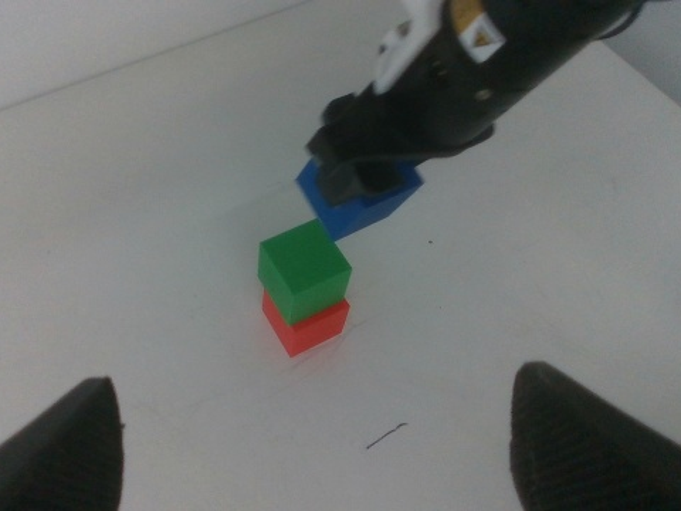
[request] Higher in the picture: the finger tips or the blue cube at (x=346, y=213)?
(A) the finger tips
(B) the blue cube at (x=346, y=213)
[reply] (B) the blue cube at (x=346, y=213)
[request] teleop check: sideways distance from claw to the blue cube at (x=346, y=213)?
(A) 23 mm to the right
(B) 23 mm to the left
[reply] (A) 23 mm to the right
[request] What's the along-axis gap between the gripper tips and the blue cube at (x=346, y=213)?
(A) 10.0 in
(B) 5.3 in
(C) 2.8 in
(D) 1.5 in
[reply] (A) 10.0 in
